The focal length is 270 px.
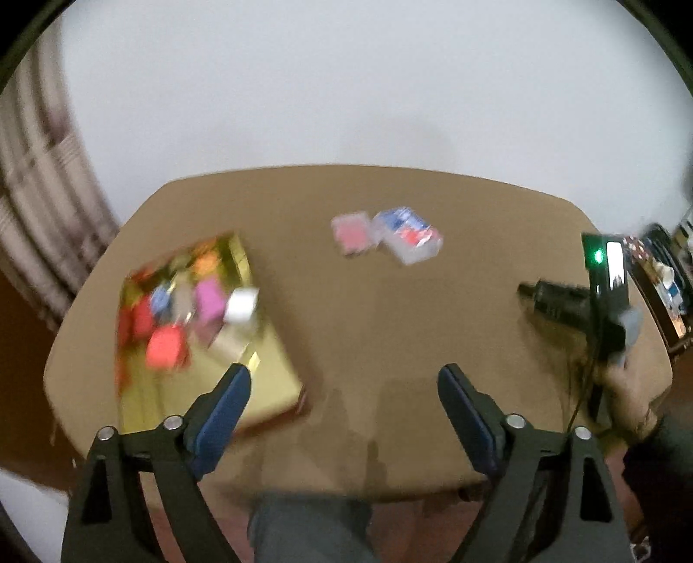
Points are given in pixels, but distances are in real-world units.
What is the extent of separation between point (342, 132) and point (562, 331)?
1.792 ft

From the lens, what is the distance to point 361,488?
181 mm

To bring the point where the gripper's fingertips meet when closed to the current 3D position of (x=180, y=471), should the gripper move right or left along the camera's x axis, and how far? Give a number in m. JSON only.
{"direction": "left", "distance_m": 0.044}

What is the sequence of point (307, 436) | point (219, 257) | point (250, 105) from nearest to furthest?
1. point (307, 436)
2. point (219, 257)
3. point (250, 105)

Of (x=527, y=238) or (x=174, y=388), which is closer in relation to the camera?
(x=174, y=388)

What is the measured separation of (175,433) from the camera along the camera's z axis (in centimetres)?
6.2

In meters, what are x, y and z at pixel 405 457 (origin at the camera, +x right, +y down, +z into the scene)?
(0.052, 0.145, 0.201)

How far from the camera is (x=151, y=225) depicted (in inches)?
16.67

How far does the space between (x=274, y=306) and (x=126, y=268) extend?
309 millimetres

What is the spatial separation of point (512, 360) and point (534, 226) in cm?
35.1

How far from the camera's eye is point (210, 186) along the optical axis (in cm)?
51.1

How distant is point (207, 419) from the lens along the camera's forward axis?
0.237ft

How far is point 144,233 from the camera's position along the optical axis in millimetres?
409

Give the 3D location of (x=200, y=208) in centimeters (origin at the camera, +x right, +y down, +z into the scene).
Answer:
(-29.1, -16.9, 45.2)

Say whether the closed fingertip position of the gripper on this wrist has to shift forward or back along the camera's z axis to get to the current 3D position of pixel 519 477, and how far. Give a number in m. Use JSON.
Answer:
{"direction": "back", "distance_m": 0.085}

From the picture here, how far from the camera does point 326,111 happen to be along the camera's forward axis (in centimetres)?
45.2

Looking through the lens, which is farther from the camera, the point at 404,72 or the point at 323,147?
the point at 323,147

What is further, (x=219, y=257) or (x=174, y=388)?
(x=219, y=257)

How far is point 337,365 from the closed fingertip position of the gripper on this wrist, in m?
0.137

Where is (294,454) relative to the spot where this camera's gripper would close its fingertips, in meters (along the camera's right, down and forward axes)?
(-0.046, 0.107, 0.071)

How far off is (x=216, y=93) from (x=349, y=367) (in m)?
0.573

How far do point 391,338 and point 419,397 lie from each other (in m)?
0.072

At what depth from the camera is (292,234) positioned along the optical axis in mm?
395

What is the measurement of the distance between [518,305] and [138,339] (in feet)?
1.607

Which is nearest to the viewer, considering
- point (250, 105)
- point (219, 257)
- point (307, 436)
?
point (307, 436)

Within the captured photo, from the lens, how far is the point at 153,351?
21.9cm

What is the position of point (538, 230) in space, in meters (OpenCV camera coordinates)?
(0.393, -0.131, 0.433)
